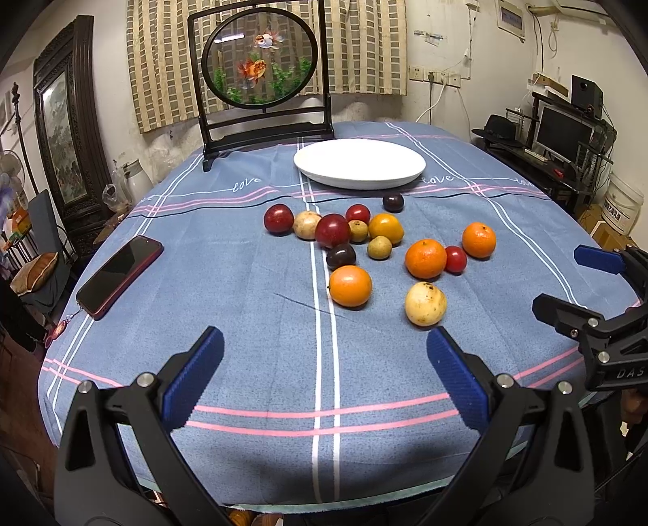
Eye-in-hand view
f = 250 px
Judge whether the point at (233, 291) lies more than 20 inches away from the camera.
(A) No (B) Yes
A
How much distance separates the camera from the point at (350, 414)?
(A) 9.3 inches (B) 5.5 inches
B
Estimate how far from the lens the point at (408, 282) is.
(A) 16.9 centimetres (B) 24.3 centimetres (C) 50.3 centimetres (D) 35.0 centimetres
B
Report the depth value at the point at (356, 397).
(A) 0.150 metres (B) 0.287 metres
A
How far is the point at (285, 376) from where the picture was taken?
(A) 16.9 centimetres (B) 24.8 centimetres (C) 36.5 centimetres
A
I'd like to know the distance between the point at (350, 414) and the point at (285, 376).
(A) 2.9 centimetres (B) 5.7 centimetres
B
